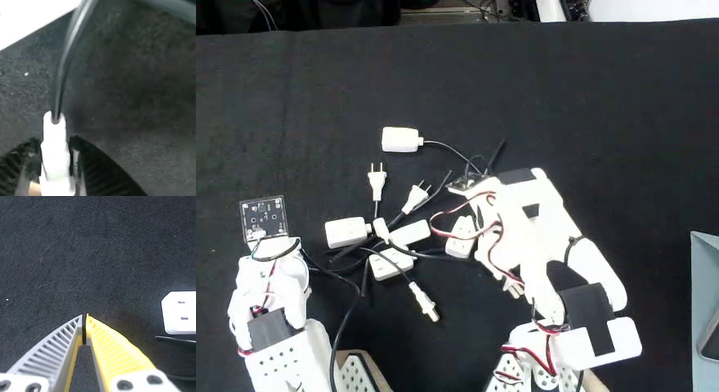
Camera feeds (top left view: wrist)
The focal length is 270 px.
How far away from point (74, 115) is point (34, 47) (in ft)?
0.126

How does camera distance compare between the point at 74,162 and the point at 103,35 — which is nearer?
the point at 103,35

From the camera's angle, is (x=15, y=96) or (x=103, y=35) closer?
(x=103, y=35)

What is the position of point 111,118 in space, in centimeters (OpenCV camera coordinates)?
(0.6, 0.9, 12.7)

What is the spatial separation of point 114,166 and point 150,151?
0.038 m

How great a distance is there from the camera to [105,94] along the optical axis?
0.117 m

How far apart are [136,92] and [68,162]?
4.2 centimetres

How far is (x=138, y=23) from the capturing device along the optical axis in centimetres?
9.5

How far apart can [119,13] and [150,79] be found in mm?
29

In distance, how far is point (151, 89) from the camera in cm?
11.3

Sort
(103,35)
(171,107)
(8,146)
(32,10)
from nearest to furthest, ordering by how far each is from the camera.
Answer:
(32,10) → (103,35) → (171,107) → (8,146)

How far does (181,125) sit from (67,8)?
3.06 inches

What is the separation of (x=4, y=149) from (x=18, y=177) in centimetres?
5.9

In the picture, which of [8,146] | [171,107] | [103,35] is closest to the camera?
[103,35]

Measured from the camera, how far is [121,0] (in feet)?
0.296

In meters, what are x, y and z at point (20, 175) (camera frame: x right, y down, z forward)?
(-0.029, 0.029, 0.099)

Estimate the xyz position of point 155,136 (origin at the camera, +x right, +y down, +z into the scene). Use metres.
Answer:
(0.026, 0.018, 0.132)

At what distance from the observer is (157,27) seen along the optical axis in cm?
9.6

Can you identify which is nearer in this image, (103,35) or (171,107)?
(103,35)

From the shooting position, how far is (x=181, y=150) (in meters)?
0.137

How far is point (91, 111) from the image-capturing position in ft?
0.409

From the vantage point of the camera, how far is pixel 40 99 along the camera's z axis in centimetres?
12.3

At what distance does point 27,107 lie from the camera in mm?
127
